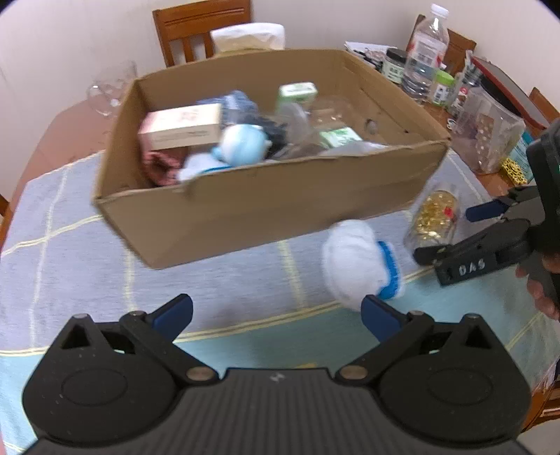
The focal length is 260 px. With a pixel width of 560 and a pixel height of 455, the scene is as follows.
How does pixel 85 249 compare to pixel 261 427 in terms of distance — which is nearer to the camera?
pixel 261 427

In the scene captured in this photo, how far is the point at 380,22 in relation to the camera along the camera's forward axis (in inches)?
34.80

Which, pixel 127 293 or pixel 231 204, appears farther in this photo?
pixel 127 293

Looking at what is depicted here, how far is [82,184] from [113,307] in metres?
0.20

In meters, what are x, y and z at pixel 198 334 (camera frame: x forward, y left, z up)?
(0.198, 0.064, -0.082)

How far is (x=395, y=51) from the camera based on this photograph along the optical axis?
16.09 inches

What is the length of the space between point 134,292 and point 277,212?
0.15 metres

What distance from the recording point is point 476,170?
1.035ft

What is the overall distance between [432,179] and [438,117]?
219 mm

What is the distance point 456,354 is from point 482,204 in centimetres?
25.3

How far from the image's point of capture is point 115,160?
0.580ft

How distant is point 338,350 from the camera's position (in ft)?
0.63

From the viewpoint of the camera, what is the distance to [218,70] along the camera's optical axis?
0.28 meters

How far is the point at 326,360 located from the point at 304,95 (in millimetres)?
300

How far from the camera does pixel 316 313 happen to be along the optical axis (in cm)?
21.0

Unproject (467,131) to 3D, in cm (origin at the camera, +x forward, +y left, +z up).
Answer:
(30.7, -30.5, 16.7)

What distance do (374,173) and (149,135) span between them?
202 mm

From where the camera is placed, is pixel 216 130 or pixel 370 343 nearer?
pixel 370 343

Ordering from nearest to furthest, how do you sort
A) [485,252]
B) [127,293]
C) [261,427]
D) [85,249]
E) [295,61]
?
[261,427] < [485,252] < [127,293] < [85,249] < [295,61]

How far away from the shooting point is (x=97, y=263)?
0.23 meters

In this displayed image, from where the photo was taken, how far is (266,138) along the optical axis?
24.4 cm

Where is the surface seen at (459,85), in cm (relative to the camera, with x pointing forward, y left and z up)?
(35.9, -36.7, 30.0)

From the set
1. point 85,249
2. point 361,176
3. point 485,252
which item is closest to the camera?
point 485,252
